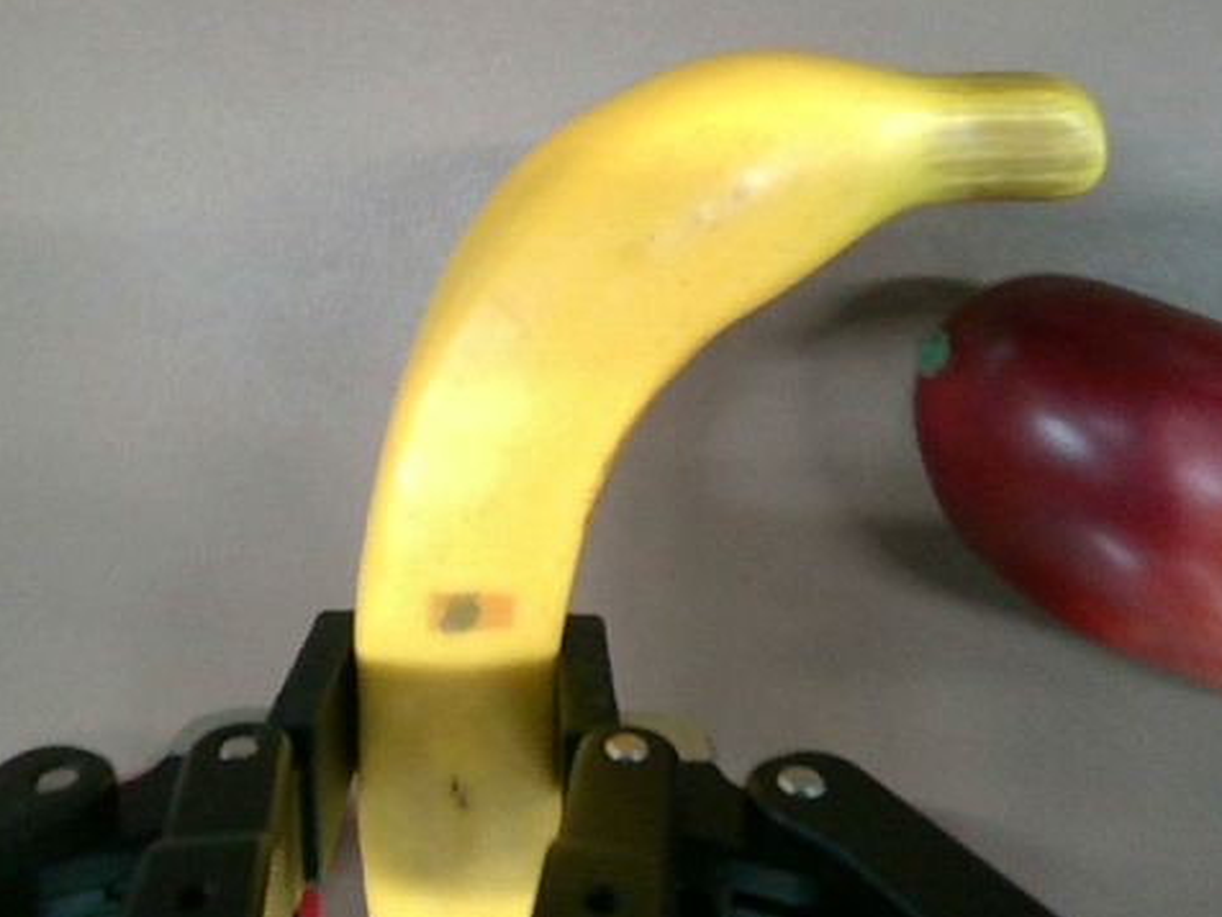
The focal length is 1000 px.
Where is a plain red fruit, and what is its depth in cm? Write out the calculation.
Location: (1130, 453)
Edge pixels: (1091, 635), (1204, 320)
Apparent span = √((1204 - 1091)² + (635 - 320)²) = 335 px
Real span ≈ 6.0 cm
Distance = focal length · real span / apparent span = 1000 · 6.0 / 335 = 17.9 cm
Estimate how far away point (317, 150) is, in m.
0.25
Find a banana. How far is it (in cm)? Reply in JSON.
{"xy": [679, 204], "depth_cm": 13.3}
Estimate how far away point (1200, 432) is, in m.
0.17
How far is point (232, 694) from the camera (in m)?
0.27
